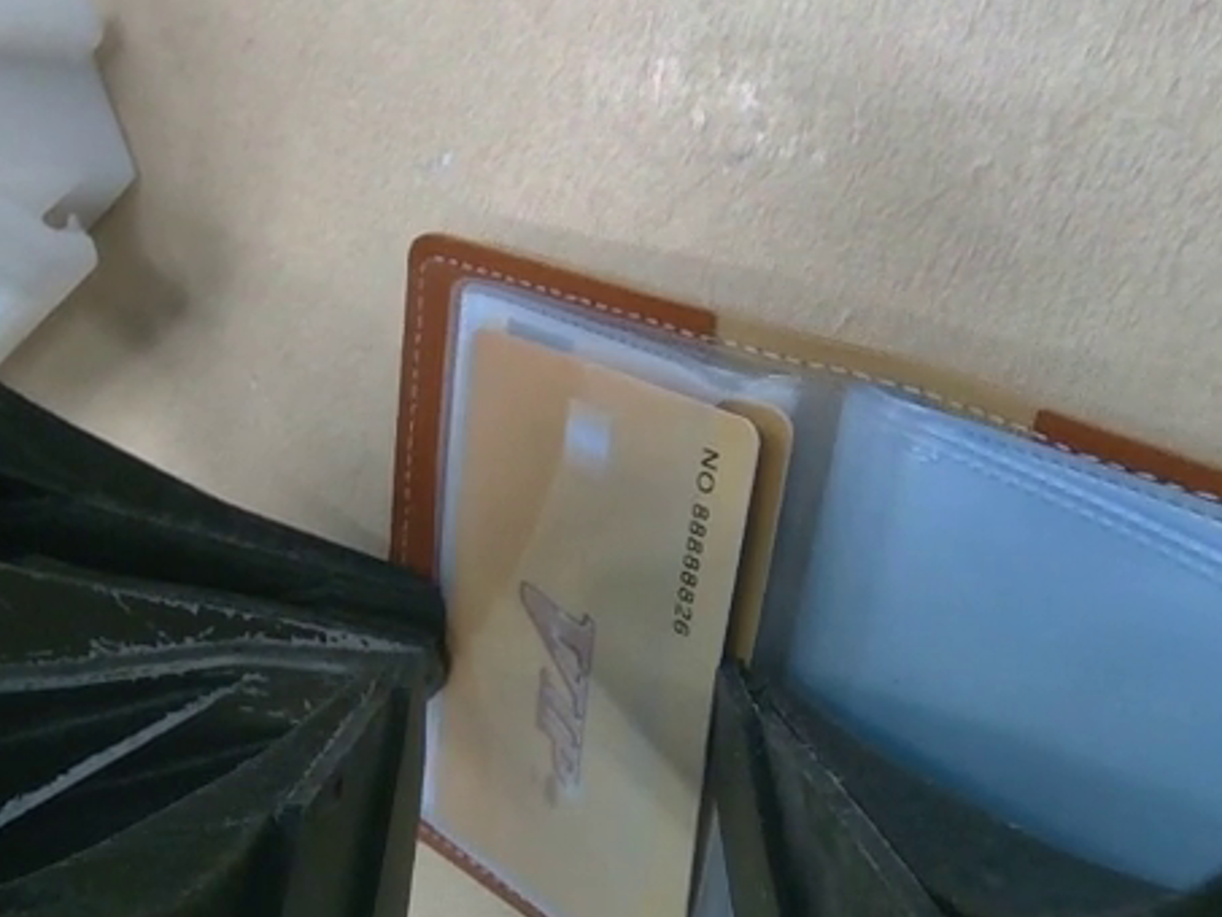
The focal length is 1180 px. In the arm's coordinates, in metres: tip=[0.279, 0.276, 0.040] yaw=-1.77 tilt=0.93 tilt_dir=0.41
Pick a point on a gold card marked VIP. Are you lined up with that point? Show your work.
Gold card marked VIP: pixel (608, 467)
Going straight down, the gripper lands at: (627, 624)
Gap right in the image ≈ -0.003 m
Gap up in the image ≈ 0.021 m
Image right, in the arm's axes = (cos(yaw), sin(yaw)) = (cos(-1.77), sin(-1.77)) = (-0.198, -0.980)
Image up, in the arm's axes = (-sin(yaw), cos(yaw)) = (0.980, -0.198)
Move = gap right × image right + gap up × image up = -0.003 × (-0.198, -0.980) + 0.021 × (0.980, -0.198) = (0.021, -0.001) m
Goal = tip + move = (0.279, 0.276) + (0.021, -0.001) = (0.300, 0.275) m
Length of the move = √(0.021² + (-0.001)²) = 0.021 m
Lined up (within 0.02 m)? 0.021 ≥ 0.02, so no
